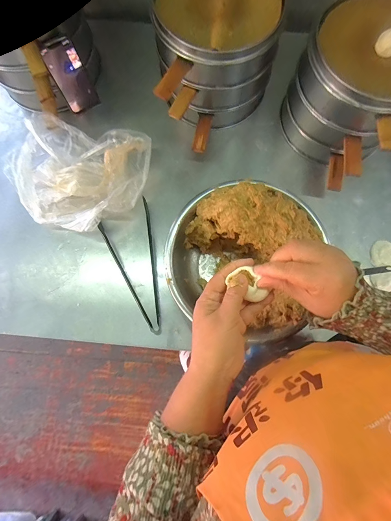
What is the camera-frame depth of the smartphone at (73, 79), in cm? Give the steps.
Edges: (51, 40), (88, 109)
Physical size parallel to the image plane ~ 16.8 cm
Apparent size = sqrt((88 - 51)**2 + (109 - 40)**2) = 78 px
Focal length ~ 260 px
Distance = focal length * physical size / apparent size = 260 * 16.8 / 78 = 56.0 cm
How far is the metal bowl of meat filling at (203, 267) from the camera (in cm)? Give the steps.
Edges: (165, 243), (329, 243)
Physical size parallel to the image plane ~ 30.1 cm
Apparent size = 329 - 165 = 164 px
Distance = focal length * physical size / apparent size = 260 * 30.1 / 164 = 47.7 cm
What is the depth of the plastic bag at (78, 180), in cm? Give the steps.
Edges: (7, 162), (144, 188)
Physical size parallel to the image plane ~ 28.9 cm
Apparent size = sqrt((144 - 7)**2 + (188 - 162)**2) = 139 px
Distance = focal length * physical size / apparent size = 260 * 28.9 / 139 = 54.1 cm
